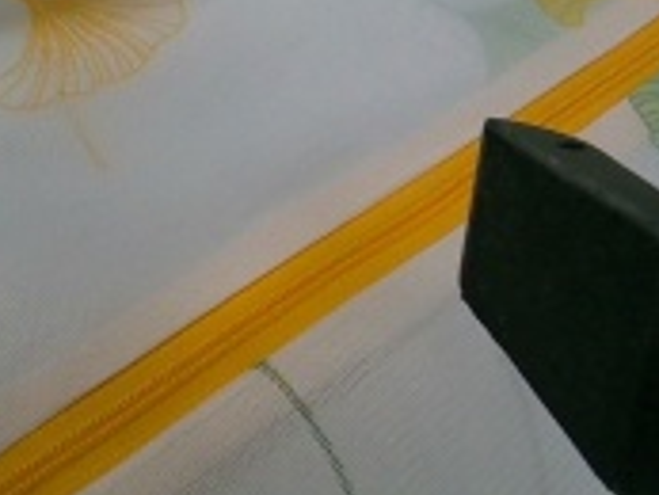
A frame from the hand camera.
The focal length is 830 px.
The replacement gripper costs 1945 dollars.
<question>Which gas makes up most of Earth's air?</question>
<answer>Nitrogen</answer>
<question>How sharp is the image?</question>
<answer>The image is rather soft and blurry.</answer>
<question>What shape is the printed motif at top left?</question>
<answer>It is shaped like a fan.</answer>
<question>Guess how far the surface at (245, 443) is from the lens. Report lengths in meters. Just the number.</question>
<answer>0.135</answer>
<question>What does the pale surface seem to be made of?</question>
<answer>It seems to be made of woven fabric.</answer>
<question>Is the surface at (268, 458) nearer to the point the photo was taken from than the yellow zipper at (420, 211)? Yes or no?</question>
<answer>yes</answer>
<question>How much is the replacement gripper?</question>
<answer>1945 dollars</answer>
